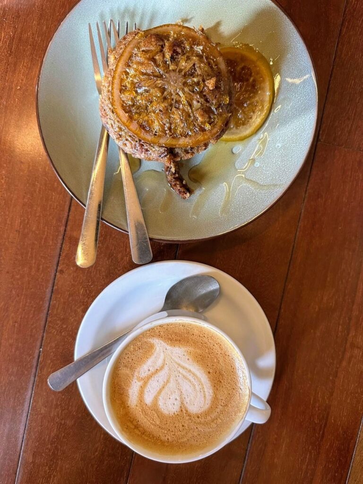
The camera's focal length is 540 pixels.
Question: For the log: distance between the spot at (28, 263) and the orange slice garnish at (248, 90)?
Answer: 22.0 cm.

Question: Tell me the distance from the viewpoint to the spot at (57, 230).
Answer: 43.5 cm.

Question: How far does the camera sit from the caramelized orange slice at (172, 87)?
Answer: 36.6 cm.

Question: Any idea how far the silver fork at (99, 180) is from the white coffee cup at (166, 318)?
Answer: 11.1 cm.

Question: What is the distance between the camera and the white coffee cup at (166, 318)?
Answer: 38.0 cm.

Question: camera to the orange slice garnish at (248, 90) distance pls
Answer: 41.0 cm.

Question: How far from the camera would you say the white saucer at (150, 301) is?
Answer: 41.8 cm.

Question: 59 cm: is the silver fork at (99, 180) farther than that from the camera? (yes/no)
Answer: No.

